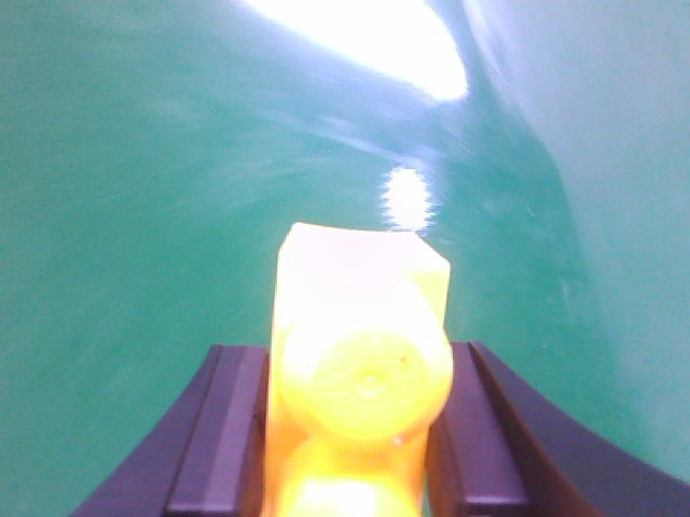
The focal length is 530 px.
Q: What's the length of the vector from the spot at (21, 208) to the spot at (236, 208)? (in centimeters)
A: It's about 10.8 cm.
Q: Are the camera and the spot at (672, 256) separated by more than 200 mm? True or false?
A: true
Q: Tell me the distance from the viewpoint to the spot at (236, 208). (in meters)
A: 0.293 m, roughly.
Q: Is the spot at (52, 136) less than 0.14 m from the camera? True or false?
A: false
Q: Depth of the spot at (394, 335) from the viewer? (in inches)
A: Estimated at 3.2 in.
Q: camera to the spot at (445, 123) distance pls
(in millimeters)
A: The depth is 310 mm.
